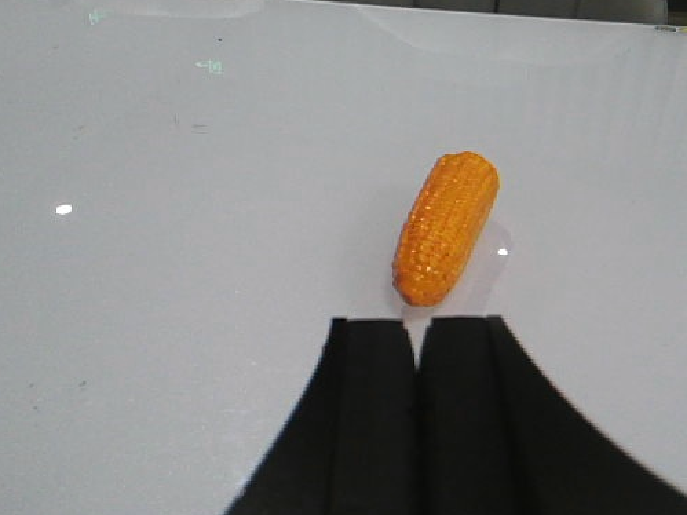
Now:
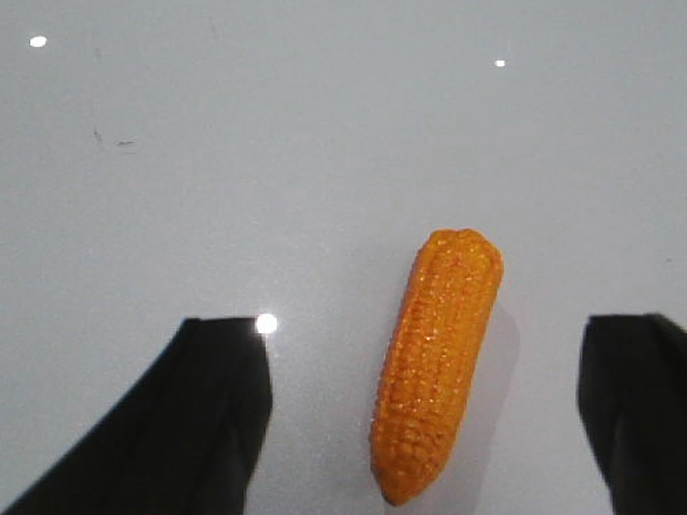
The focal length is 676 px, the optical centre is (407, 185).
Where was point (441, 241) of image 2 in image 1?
[451, 156]
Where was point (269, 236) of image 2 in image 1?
[312, 178]
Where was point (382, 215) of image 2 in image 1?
[403, 171]
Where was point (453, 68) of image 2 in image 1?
[462, 98]
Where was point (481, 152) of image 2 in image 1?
[483, 142]
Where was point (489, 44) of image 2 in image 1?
[490, 88]
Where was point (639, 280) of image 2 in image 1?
[611, 212]
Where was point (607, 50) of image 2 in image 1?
[586, 94]
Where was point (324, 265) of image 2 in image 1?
[356, 195]
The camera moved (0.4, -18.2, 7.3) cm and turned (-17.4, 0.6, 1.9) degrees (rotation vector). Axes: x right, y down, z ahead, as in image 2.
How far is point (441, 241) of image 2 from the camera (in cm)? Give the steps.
In image 1: (451, 156)
Lens distortion: small
With the camera's turn undone = (451, 156) rotated by (17.4, -0.6, -1.9) degrees = (442, -60)
Parallax in y = -60 - 241 = -301 px
Pixels from centre = -60 - 185 = -245 px
Depth = (focal length × move down - pixels from centre × move ahead) / parallax = (676 × (-18.2) - (-245) × 7.3) / (-301) = (-12303.2 - (-1788.5)) / (-301) = -10514.7 / (-301) = 34.9 cm
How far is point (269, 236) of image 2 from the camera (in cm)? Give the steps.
In image 1: (312, 178)
Lens distortion: small
With the camera's turn undone = (312, 178) rotated by (17.4, -0.6, -1.9) degrees = (296, -31)
Parallax in y = -31 - 236 = -267 px
Pixels from centre = -31 - 185 = -216 px
Depth = (focal length × move down - pixels from centre × move ahead) / parallax = (676 × (-18.2) - (-216) × 7.3) / (-267) = (-12303.2 - (-1576.8)) / (-267) = -10726.4 / (-267) = 40.2 cm
